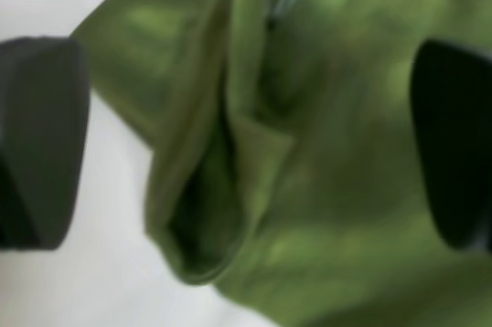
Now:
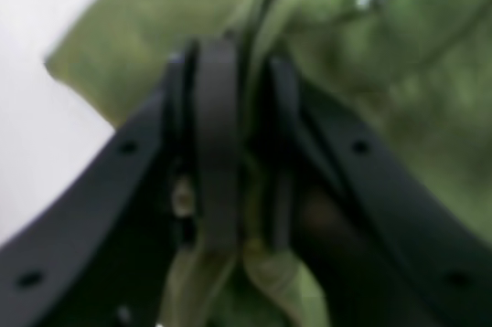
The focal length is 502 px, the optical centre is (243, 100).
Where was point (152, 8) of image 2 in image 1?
[144, 3]
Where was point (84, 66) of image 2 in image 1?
[91, 47]
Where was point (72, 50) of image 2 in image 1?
[82, 37]
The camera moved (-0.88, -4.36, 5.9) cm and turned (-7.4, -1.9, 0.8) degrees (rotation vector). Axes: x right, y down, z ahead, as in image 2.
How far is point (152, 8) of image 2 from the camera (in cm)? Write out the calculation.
In image 1: (144, 3)
Lens distortion: small
Without the rotation = (144, 3) rotated by (7.4, 1.9, -0.8) degrees = (156, -64)
Shift in y = -64 − 8 = -72 px
Pixels from centre = -64 − 100 = -164 px
Depth = (focal length × move down − pixels from centre × move ahead) / shift = (502 × (-4.36) − (-164) × 5.9) / (-72) = (-2188.72 − (-967.6)) / (-72) = -1221.12 / (-72) = 17.0 cm
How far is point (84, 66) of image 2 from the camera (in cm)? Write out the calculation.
In image 1: (91, 47)
Lens distortion: small
Without the rotation = (91, 47) rotated by (7.4, 1.9, -0.8) degrees = (105, -17)
Shift in y = -17 − 66 = -83 px
Pixels from centre = -17 − 100 = -117 px
Depth = (focal length × move down − pixels from centre × move ahead) / shift = (502 × (-4.36) − (-117) × 5.9) / (-83) = (-2188.72 − (-690.3)) / (-83) = -1498.42 / (-83) = 18.1 cm
